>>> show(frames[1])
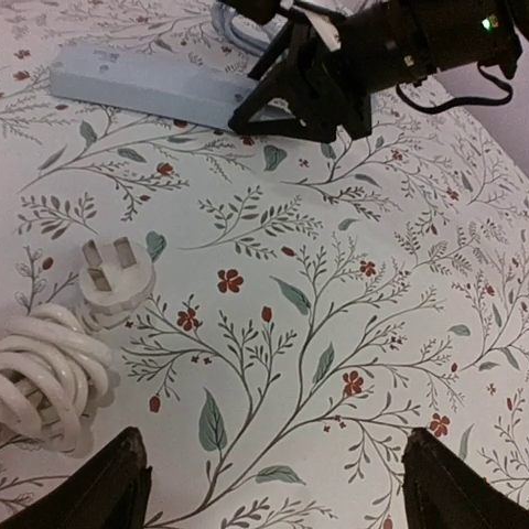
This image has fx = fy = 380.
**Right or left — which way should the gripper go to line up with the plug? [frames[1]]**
left

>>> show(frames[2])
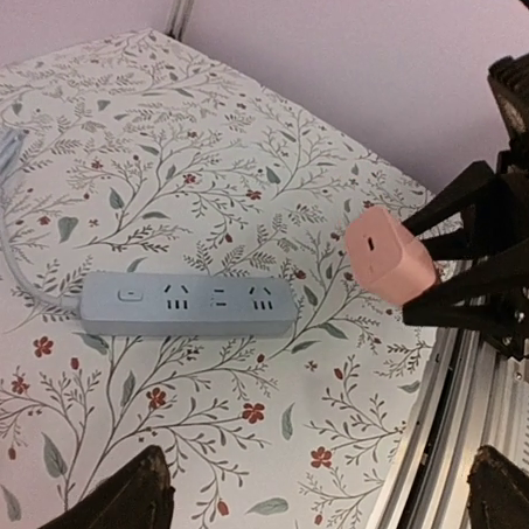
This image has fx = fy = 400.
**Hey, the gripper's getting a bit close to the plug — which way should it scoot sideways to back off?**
left

